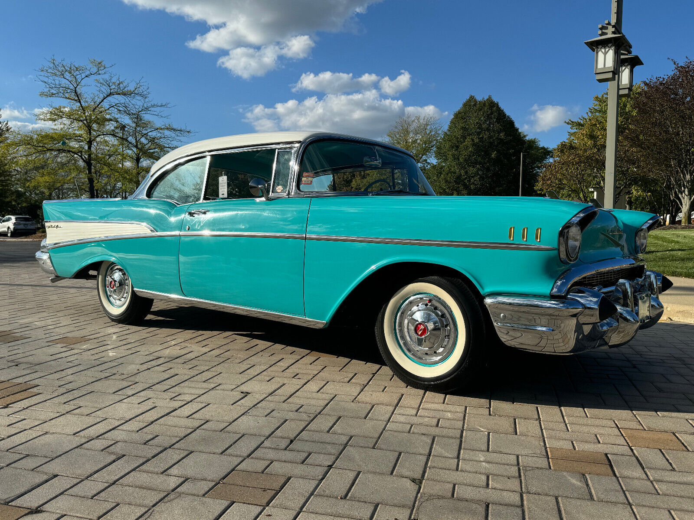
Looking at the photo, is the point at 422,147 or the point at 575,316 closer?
the point at 575,316

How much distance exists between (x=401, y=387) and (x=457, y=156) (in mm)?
42761

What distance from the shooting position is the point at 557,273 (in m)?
2.81

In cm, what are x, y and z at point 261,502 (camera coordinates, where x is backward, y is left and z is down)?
(-205, 33, 94)

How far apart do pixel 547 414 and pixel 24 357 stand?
12.5 feet

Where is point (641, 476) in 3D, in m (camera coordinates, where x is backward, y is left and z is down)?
(-2.29, -1.27, 0.93)

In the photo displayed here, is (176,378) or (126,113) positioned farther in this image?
(126,113)

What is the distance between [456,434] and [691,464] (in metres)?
1.05

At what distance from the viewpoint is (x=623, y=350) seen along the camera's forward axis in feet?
14.7

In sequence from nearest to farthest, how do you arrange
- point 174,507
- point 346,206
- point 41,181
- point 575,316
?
point 174,507 → point 575,316 → point 346,206 → point 41,181

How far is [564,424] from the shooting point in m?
2.87

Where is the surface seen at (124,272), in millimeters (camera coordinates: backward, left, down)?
(-5207, 2178, 125)

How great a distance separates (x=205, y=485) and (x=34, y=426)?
123 cm

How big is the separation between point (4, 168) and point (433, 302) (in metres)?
33.7

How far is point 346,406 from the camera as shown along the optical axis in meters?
3.12

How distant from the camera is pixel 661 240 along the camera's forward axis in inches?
608

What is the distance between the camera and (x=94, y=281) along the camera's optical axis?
29.8 ft

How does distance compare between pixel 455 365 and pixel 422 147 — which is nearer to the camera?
pixel 455 365

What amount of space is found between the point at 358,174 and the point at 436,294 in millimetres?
1436

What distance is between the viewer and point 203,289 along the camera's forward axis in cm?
425

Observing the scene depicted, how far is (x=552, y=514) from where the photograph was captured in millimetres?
1979

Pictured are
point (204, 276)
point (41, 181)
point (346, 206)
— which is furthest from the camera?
point (41, 181)

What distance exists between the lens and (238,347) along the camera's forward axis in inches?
176
